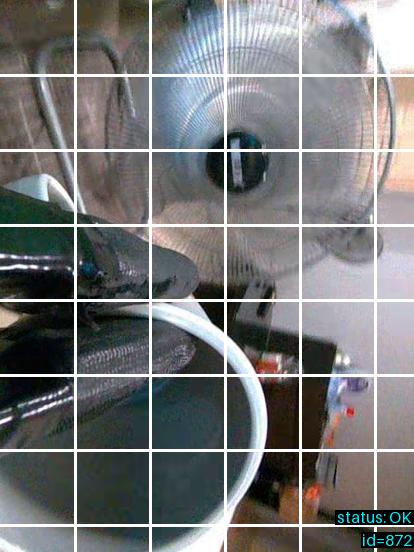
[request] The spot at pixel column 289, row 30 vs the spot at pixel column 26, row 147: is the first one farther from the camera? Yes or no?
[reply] No.
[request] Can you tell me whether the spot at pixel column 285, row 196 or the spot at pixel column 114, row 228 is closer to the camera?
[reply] spot at pixel column 114, row 228
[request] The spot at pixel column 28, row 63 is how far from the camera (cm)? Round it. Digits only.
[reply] 53
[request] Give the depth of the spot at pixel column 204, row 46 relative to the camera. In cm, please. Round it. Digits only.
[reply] 45
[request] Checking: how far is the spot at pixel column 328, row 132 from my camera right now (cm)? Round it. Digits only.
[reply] 47
